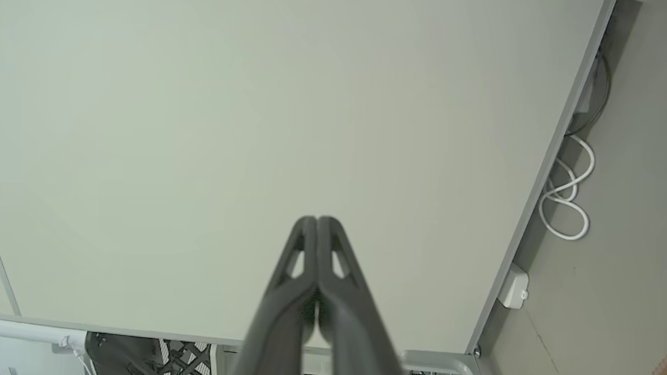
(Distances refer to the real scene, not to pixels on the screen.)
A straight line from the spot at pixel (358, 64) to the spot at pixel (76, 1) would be 0.465 metres long.
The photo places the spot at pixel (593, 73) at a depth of 0.721 metres.
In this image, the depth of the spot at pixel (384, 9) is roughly 0.631 metres.
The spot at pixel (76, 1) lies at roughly 0.605 metres from the camera.
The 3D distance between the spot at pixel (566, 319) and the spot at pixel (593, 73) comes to 0.470 metres.
